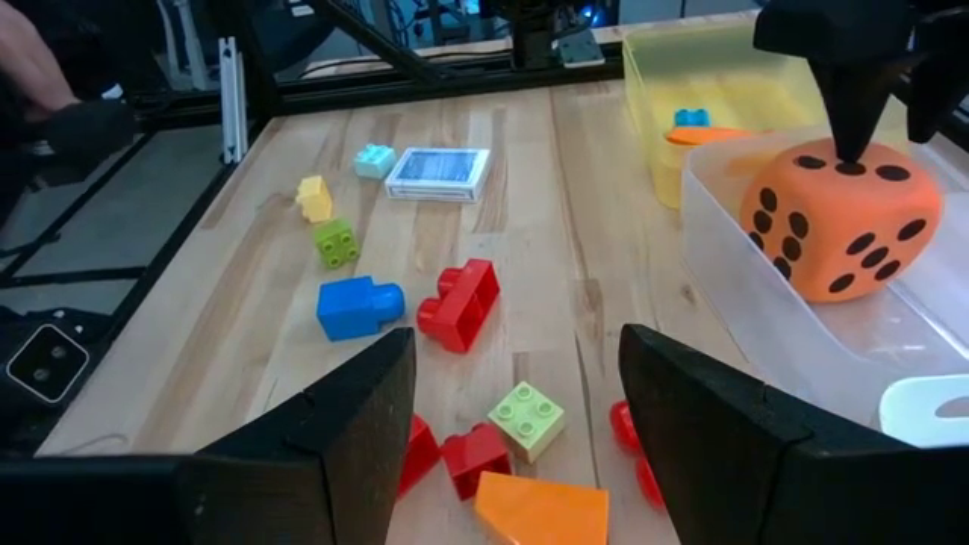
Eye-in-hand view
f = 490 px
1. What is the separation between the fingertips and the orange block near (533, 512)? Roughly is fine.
I'd put it at 153 millimeters.
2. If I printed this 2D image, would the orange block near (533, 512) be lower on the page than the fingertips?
Yes.
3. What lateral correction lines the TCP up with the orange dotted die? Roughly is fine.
For the orange dotted die: 195 millimeters to the right.
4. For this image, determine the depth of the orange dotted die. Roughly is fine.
280 millimeters or so.
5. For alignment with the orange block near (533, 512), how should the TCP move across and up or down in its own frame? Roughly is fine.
To center the orange block near (533, 512) on the tool axis, the gripper moves 14 millimeters to the right and 131 millimeters down.
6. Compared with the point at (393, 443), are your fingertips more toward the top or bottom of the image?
The fingertips are closer to the top edge than the point at (393, 443).
